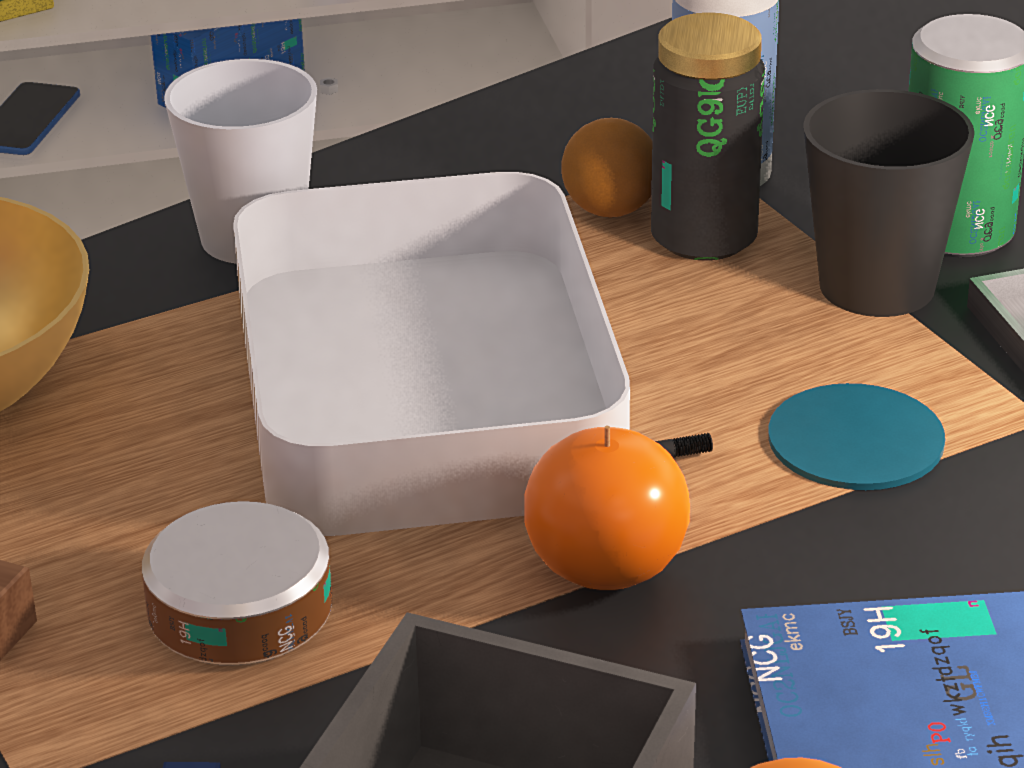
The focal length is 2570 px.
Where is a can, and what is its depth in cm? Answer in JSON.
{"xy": [237, 583], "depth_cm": 114.7}
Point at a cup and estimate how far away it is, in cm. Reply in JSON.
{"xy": [242, 152], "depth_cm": 139.5}
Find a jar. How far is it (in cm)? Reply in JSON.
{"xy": [707, 135], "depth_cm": 138.9}
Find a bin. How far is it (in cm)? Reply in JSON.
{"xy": [419, 346], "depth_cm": 136.5}
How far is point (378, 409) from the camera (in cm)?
131.7
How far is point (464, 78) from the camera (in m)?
2.841
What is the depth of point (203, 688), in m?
1.141
